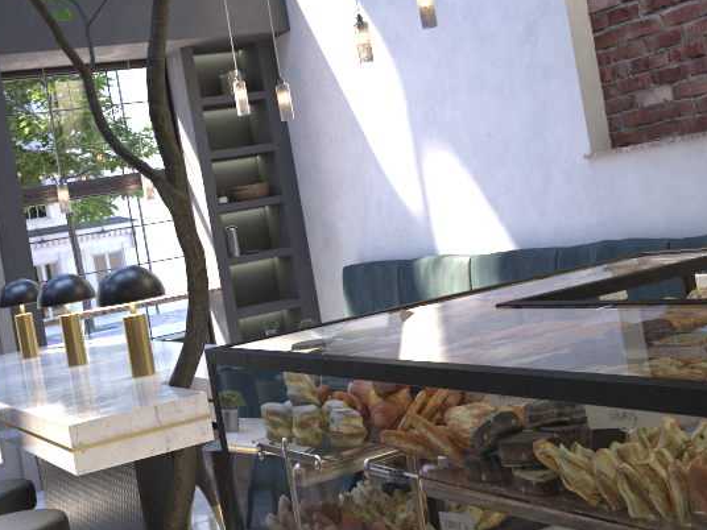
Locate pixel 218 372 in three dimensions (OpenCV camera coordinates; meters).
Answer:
(-0.28, 0.22, 2.41)

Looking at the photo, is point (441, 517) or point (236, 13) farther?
point (236, 13)

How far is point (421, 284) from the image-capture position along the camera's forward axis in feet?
25.1

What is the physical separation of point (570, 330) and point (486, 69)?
17.3ft

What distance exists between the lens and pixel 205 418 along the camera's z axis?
12.0ft

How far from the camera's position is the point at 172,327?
30.8ft

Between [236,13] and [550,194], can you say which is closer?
[550,194]

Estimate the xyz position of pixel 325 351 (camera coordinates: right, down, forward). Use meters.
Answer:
(-0.05, 0.15, 2.08)

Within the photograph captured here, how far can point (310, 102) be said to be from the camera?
9.02 metres

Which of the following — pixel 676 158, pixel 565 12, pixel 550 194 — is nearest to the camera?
pixel 676 158

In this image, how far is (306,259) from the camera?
9492mm

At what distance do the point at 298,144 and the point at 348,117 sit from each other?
928mm

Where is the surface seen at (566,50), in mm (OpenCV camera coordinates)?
(1146, -1152, 6213)

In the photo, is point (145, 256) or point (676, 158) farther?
point (145, 256)

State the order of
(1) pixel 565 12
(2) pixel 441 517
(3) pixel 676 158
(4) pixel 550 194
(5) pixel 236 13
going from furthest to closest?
(5) pixel 236 13 → (4) pixel 550 194 → (1) pixel 565 12 → (3) pixel 676 158 → (2) pixel 441 517

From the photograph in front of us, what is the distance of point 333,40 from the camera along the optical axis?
8.53 metres

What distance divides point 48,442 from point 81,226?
5515mm

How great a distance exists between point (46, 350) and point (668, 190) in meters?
3.47

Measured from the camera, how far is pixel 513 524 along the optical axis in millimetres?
1523

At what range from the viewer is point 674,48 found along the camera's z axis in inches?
225

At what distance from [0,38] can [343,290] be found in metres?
3.01

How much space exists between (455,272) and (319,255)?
2263 mm

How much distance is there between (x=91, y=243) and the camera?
9.13 metres
